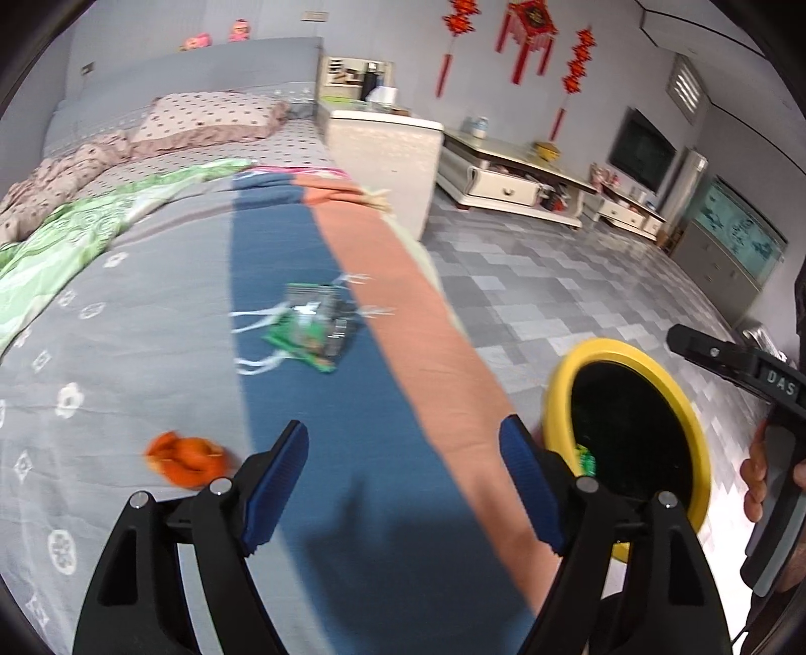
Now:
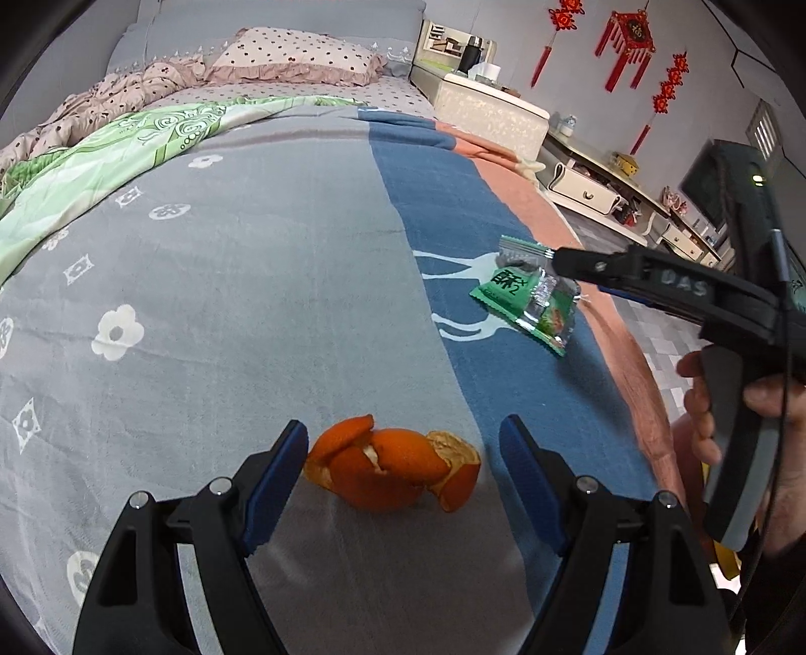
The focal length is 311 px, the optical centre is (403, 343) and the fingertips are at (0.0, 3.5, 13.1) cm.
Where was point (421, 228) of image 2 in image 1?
[243, 291]
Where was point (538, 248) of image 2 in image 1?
[315, 286]
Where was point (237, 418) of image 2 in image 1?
[129, 443]
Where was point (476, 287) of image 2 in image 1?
[270, 331]
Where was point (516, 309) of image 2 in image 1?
[289, 342]
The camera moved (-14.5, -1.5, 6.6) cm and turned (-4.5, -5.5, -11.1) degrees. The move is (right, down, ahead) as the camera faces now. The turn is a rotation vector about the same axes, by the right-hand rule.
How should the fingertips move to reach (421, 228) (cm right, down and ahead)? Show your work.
In image 1: (243, 291)
Lens distortion: too large to triangulate
Depth by eye ≈ 25.3 cm
Right of the camera ≈ 1.6 cm
Down from the camera ≈ -9.9 cm
From the fingertips = (right, down, depth) - fingertips = (1.6, -9.9, 25.3) - (0.0, 3.5, 13.1) = (1.6, -13.4, 12.2) cm
Between the fingers? no
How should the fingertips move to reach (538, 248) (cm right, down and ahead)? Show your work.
In image 1: (315, 286)
Lens distortion: too large to triangulate
Depth by eye ≈ 20.4 cm
Right of the camera ≈ 9.9 cm
Down from the camera ≈ -6.9 cm
From the fingertips = (right, down, depth) - fingertips = (9.9, -6.9, 20.4) - (0.0, 3.5, 13.1) = (9.9, -10.4, 7.3) cm
Between the fingers? no
